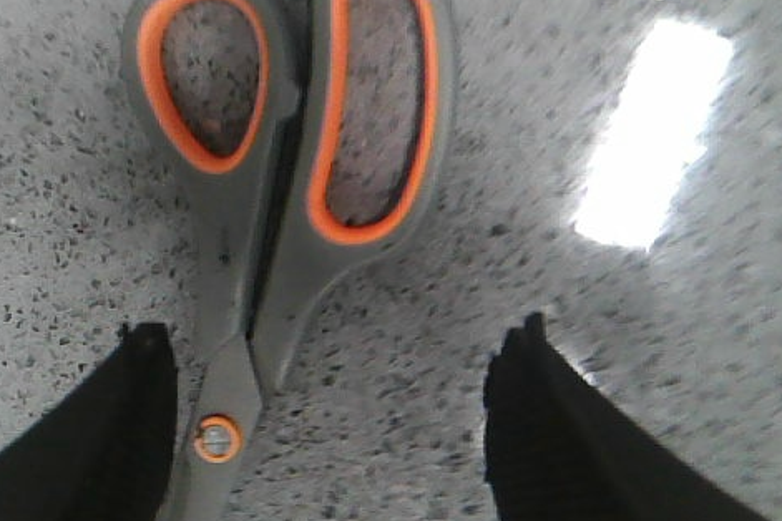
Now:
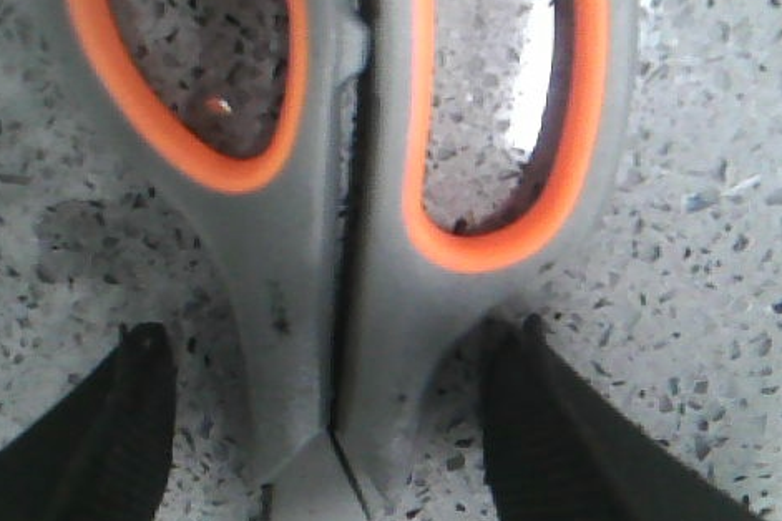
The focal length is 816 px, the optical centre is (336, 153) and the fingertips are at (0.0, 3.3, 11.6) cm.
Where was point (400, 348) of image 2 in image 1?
[294, 285]
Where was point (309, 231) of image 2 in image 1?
[251, 204]
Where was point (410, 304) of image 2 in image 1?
[303, 258]
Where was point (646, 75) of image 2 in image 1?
[469, 148]
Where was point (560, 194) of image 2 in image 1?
[402, 204]
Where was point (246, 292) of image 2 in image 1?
[207, 234]
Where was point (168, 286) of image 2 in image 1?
[164, 232]
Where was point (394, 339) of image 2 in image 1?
[291, 278]
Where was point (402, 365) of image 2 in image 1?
[294, 297]
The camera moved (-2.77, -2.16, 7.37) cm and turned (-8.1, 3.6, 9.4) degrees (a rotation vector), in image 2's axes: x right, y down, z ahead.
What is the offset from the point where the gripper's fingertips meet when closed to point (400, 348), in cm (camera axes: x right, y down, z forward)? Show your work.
Match in image 1: (294, 285)
Lens distortion: small
Without the rotation = (294, 285) rotated by (8.1, -3.6, -9.4) degrees = (256, 179)
Disparity in y = 179 - 348 = -169 px
Pixels from centre = 179 - 153 = 26 px
Depth = (focal length · move down - pixels from centre · move ahead) / disparity = (816 · (-2.16) - 26 · 7.37) / (-169) = (-1762.56 - 191.62) / (-169) = -1954.18 / (-169) = 11.6 cm
Right of the camera = (x - centre x) · depth / focal length = (400 - 336) · 11.6 / 816 = 0.9 cm
Down from the camera = (y - centre y) · depth / focal length = (348 - 153) · 11.6 / 816 = 2.8 cm
Offset = (right, down, depth) - fingertips = (0.9, 2.8, 11.6) - (0.0, 3.3, 11.6) = (0.9, -0.5, 0.0) cm
Between the fingers? yes
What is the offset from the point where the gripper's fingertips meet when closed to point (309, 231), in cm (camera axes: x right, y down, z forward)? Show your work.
Match in image 1: (251, 204)
Lens distortion: small
Without the rotation = (251, 204) rotated by (8.1, -3.6, -9.4) degrees = (199, 106)
Disparity in y = 106 - 231 = -125 px
Pixels from centre = 106 - 153 = -47 px
Depth = (focal length · move down - pixels from centre · move ahead) / disparity = (816 · (-2.16) - (-47) · 7.37) / (-125) = (-1762.56 - (-346.39)) / (-125) = -1416.17 / (-125) = 11.3 cm
Right of the camera = (x - centre x) · depth / focal length = (309 - 336) · 11.3 / 816 = -0.4 cm
Down from the camera = (y - centre y) · depth / focal length = (231 - 153) · 11.3 / 816 = 1.1 cm
Offset = (right, down, depth) - fingertips = (-0.4, 1.1, 11.3) - (0.0, 3.3, 11.6) = (-0.4, -2.2, -0.3) cm
Between the fingers? no
